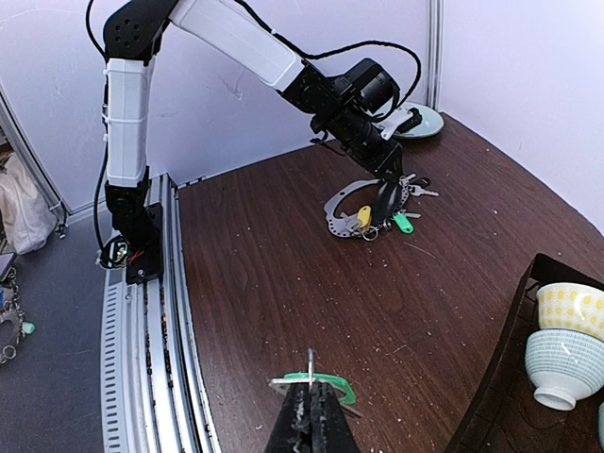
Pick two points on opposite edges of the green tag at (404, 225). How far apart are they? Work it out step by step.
Actual span ≈ 3.8 cm
Opposite edges: (397, 214), (410, 233)
Span in pixels = √((410 − 397)² + (233 − 214)²) = 23 px
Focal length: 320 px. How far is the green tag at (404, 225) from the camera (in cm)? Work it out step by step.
Distance from the camera = focal length × actual span / span in pixels = 320 × 3.8 / 23 = 52.9 cm
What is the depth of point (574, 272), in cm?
30.9
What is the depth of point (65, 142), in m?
0.559
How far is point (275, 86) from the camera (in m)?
0.388
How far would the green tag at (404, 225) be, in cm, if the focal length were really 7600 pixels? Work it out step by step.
Distance from the camera = focal length × actual span / span in pixels = 7600 × 3.8 / 23 = 1255.7 cm
